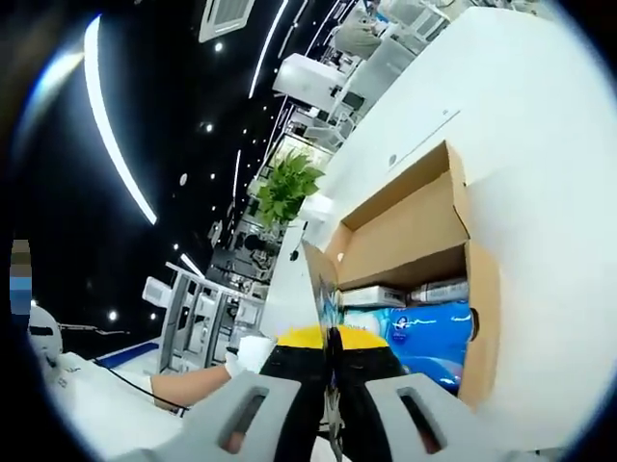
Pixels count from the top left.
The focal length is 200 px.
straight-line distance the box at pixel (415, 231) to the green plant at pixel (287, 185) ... 66.8 centimeters
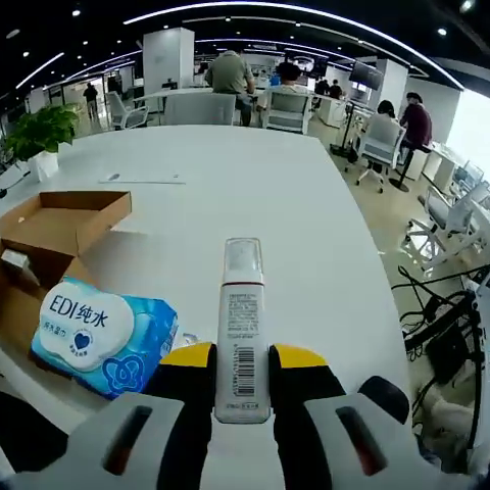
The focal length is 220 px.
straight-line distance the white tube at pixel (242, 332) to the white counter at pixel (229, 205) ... 38.6 centimeters
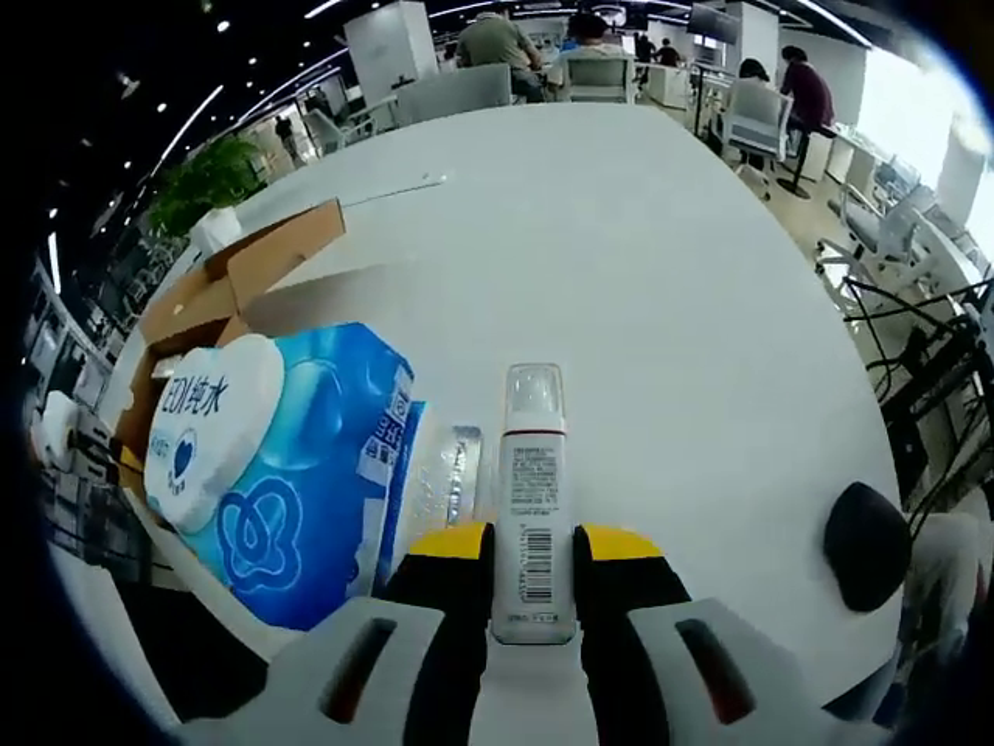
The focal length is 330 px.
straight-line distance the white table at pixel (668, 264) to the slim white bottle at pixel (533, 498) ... 23.7 centimeters
